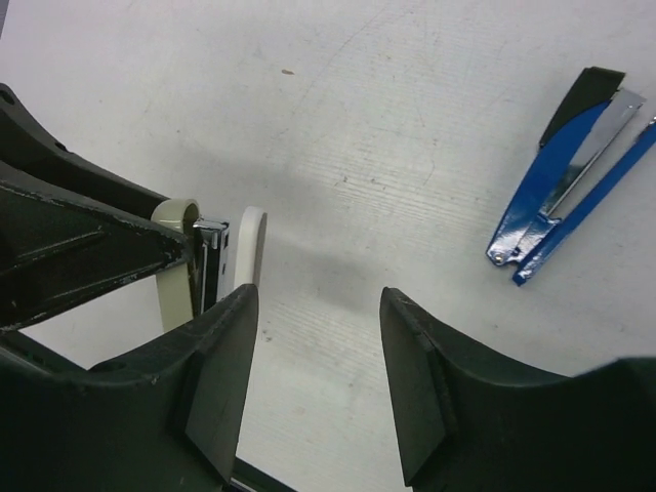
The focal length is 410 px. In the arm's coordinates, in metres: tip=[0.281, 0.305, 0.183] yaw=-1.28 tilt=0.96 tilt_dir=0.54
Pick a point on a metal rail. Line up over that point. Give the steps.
Metal rail: at (600, 128)
Spot straight below the gripper: (398, 279)
Offset right in the picture: about 0.135 m
Offset up in the picture: about 0.099 m
Picture right, in the arm's axes = (cos(yaw), sin(yaw)) = (cos(-1.28), sin(-1.28)) = (0.287, -0.958)
Picture up, in the arm's axes = (-sin(yaw), cos(yaw)) = (0.958, 0.287)
Move = offset right * picture right + offset up * picture up = 0.135 * (0.287, -0.958) + 0.099 * (0.958, 0.287) = (0.134, -0.101) m
New position = tip + move = (0.281, 0.305) + (0.134, -0.101) = (0.415, 0.204) m
Length of the move = sqrt(0.134^2 + (-0.101)^2) = 0.168 m
Lined up already (within 0.02 m)? 0.168 >= 0.02, so no
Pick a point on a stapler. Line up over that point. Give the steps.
Stapler: at (559, 185)
Spot straight below the gripper: (398, 279)
Offset right in the picture: about 0.111 m
Offset up in the picture: about 0.064 m
Picture right, in the arm's axes = (cos(yaw), sin(yaw)) = (cos(-1.28), sin(-1.28)) = (0.287, -0.958)
Picture up, in the arm's axes = (-sin(yaw), cos(yaw)) = (0.958, 0.287)
Move = offset right * picture right + offset up * picture up = 0.111 * (0.287, -0.958) + 0.064 * (0.958, 0.287) = (0.093, -0.088) m
New position = tip + move = (0.281, 0.305) + (0.093, -0.088) = (0.374, 0.217) m
Length of the move = sqrt(0.093^2 + (-0.088)^2) = 0.128 m
Lined up already (within 0.02 m)? 0.128 >= 0.02, so no
